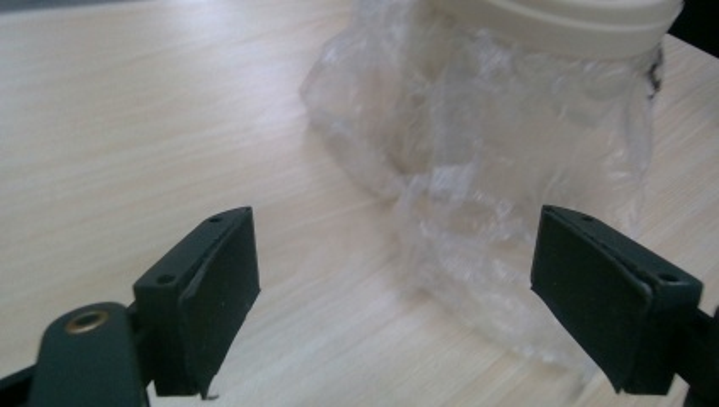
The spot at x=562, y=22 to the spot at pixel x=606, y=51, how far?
2.7 cm.
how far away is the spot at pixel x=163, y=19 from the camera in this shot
36.0 cm.
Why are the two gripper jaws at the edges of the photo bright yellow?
The two gripper jaws are not bright yellow; they are dark, nearly black.
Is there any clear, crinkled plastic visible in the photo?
Yes, crinkled, see-through plastic is visible on the right side of the photo.
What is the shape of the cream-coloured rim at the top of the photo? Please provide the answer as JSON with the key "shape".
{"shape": "round"}
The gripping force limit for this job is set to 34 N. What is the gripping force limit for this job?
The gripping force limit for this job is 34 N.
